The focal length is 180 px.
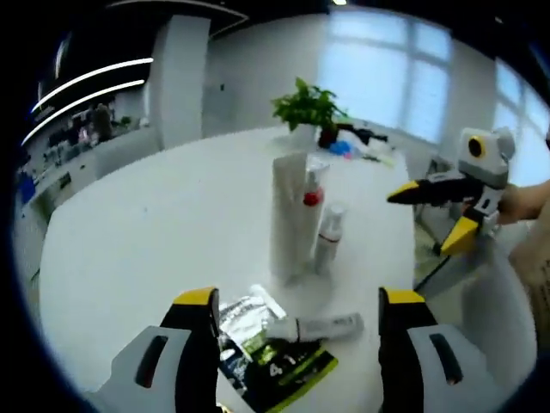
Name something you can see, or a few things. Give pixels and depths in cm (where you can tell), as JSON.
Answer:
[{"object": "potted plant", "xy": [311, 107], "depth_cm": 84.1}, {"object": "red collar", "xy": [312, 199], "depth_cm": 22.0}, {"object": "white tube", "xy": [288, 215], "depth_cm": 18.3}, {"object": "small clear-capped bottle", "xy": [328, 237]}, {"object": "small tube", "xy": [316, 327], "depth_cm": 17.5}, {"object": "white table", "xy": [155, 232], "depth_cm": 30.2}]

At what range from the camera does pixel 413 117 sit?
5.187 feet

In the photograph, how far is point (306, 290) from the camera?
253 mm

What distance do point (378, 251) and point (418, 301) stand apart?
27.9 cm

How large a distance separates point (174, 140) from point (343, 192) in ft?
8.68

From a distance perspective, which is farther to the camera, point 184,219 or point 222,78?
point 222,78

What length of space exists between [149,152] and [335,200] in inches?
41.67

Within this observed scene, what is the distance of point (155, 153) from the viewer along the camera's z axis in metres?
0.82

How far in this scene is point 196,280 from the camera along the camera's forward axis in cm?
23.7

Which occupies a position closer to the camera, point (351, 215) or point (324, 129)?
point (351, 215)

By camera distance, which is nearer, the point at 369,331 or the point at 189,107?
the point at 369,331

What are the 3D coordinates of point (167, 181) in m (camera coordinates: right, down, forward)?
(-0.412, -0.098, 0.490)

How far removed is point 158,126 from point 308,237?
2778 mm

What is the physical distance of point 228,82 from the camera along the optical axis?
2.30 meters

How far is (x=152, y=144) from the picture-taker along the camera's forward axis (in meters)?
0.80

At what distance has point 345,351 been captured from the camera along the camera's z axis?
173 millimetres

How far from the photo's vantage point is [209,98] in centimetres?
258.5

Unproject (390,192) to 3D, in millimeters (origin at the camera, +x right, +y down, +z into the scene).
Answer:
(346, -69, 577)
